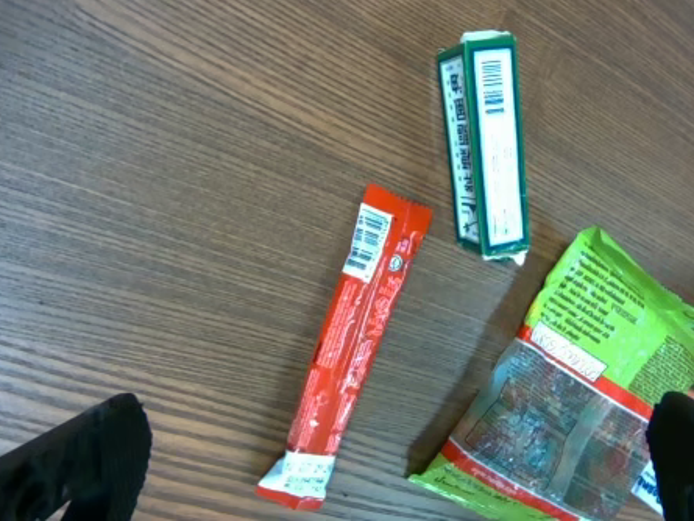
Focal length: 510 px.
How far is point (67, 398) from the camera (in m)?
0.203
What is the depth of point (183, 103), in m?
0.201
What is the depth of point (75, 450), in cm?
7.5
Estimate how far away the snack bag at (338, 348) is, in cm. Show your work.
Actual size ~ 2.8 cm
Opposite edges: (318, 341), (372, 361)
Size in pixels = sqrt((372 - 318)**2 + (361 - 341)**2) = 58 px
Distance from the camera = focal length * actual size / size in pixels = 510 * 2.8 / 58 = 24.6 cm
